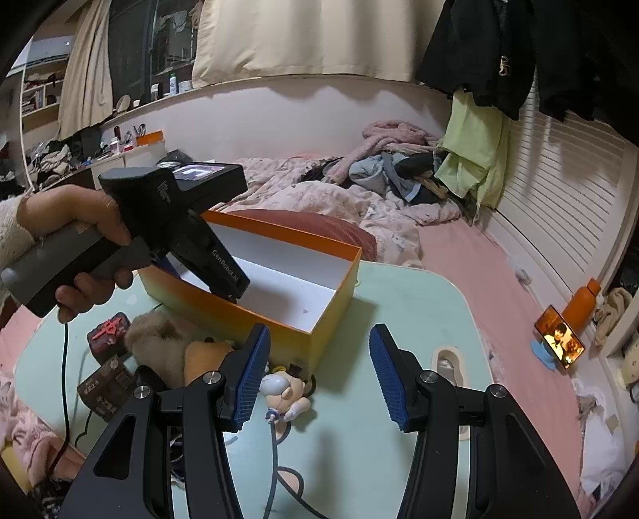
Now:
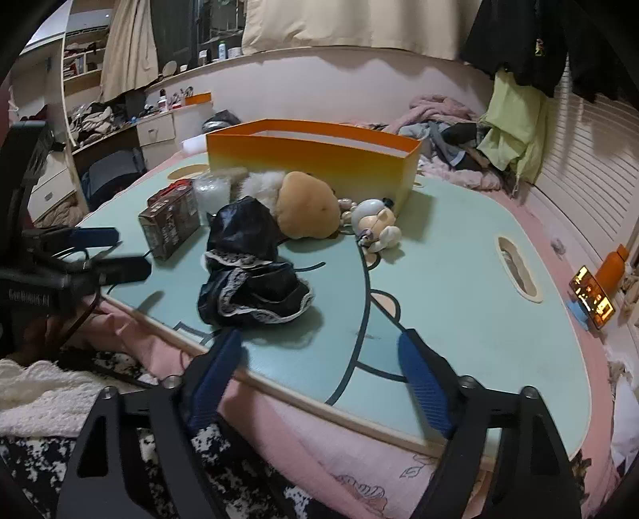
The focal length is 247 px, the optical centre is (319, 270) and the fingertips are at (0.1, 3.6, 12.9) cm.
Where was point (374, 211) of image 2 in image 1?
[278, 391]
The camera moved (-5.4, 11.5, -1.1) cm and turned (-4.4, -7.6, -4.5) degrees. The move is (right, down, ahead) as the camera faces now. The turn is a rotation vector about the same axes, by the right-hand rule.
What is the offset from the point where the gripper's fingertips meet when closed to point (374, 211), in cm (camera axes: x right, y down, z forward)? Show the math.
In image 1: (278, 391)
Lens distortion: small
Corrected for the turn = (278, 391) rotated by (4.4, 7.6, 4.5) degrees = (304, 365)
Disparity in y = 365 − 211 = 154 px
Pixels from centre = 365 − 270 = 95 px
Depth = (focal length × move down − pixels from centre × move ahead) / disparity = (247 × 11.5 − 95 × (-1.1)) / 154 = (2840.5 − (-104.5)) / 154 = 2945 / 154 = 19.1 cm
Right of the camera ≈ 4.4 cm
Down from the camera ≈ -4.7 cm
Offset = (right, down, depth) − fingertips = (4.4, -4.7, 19.1) − (0.1, 3.6, 12.9) = (4.3, -8.3, 6.2) cm
Would the fingertips close on that exact spot? no
